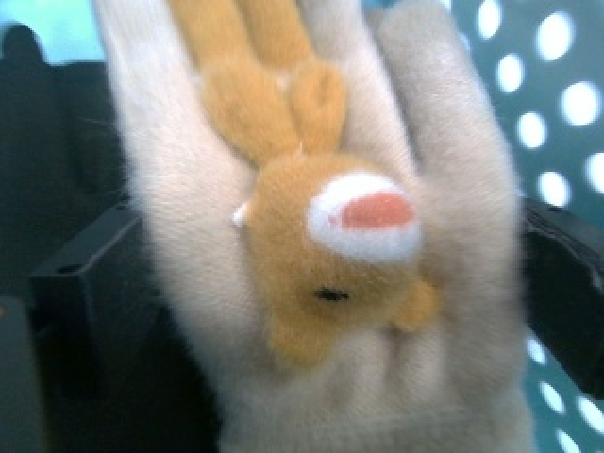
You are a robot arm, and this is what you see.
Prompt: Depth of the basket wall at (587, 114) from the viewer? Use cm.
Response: The basket wall at (587, 114) sits about 8.0 cm away.

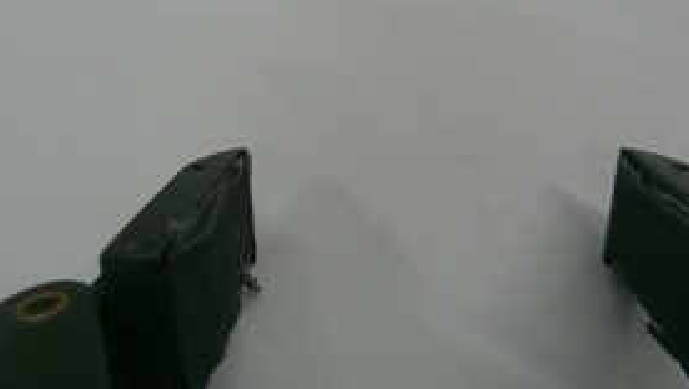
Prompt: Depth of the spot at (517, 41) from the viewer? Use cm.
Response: The spot at (517, 41) sits about 12.9 cm away.

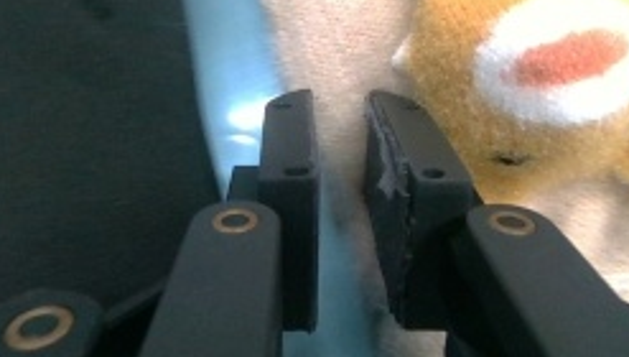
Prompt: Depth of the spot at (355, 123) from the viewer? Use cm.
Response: The spot at (355, 123) sits about 11.3 cm away.

